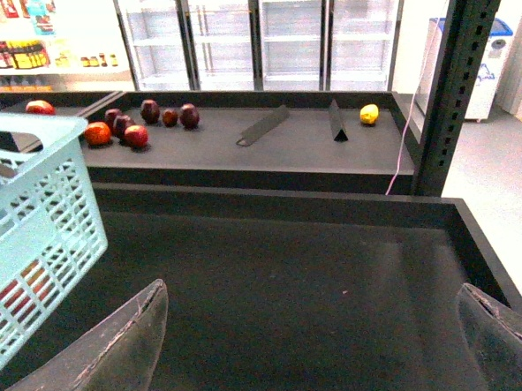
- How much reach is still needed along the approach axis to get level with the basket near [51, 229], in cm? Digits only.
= 28.1
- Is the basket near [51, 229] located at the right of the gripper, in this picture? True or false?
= false
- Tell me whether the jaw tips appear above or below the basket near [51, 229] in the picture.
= below
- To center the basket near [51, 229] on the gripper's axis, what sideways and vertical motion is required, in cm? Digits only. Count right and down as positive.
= (-29.0, 15.7)
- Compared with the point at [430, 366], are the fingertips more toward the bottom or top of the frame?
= top
